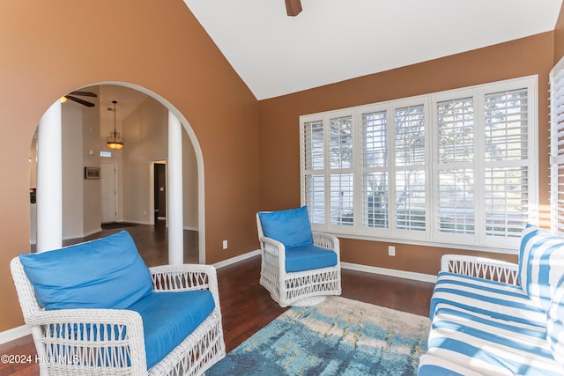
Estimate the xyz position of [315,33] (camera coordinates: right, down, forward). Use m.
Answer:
(0.41, -1.90, 3.25)

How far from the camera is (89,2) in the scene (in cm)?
247

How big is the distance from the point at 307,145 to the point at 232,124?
1208 mm

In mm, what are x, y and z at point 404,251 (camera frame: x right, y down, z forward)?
(1513, 787, 3266)

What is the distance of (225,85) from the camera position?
12.9 feet

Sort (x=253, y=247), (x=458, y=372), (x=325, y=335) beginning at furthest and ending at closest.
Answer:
(x=253, y=247) > (x=325, y=335) > (x=458, y=372)

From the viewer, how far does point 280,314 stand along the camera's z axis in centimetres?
239

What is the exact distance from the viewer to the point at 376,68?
340 centimetres

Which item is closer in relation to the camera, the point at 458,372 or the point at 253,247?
the point at 458,372

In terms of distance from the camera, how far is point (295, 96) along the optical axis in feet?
13.7

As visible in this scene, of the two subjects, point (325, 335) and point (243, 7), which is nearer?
point (325, 335)

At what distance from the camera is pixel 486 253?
9.21 ft

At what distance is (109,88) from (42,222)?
5.20 m

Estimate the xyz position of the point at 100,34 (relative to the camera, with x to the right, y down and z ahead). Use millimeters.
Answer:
(-1758, -1482, 2545)

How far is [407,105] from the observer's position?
10.5 feet

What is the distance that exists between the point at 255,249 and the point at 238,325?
2.26m

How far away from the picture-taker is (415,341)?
6.39ft

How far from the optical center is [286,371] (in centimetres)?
167

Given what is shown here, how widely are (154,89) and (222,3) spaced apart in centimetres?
138

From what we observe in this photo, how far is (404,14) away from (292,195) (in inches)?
105

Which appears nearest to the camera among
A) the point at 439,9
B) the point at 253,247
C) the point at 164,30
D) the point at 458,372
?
the point at 458,372

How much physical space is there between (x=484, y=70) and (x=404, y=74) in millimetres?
796

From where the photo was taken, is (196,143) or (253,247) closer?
(196,143)
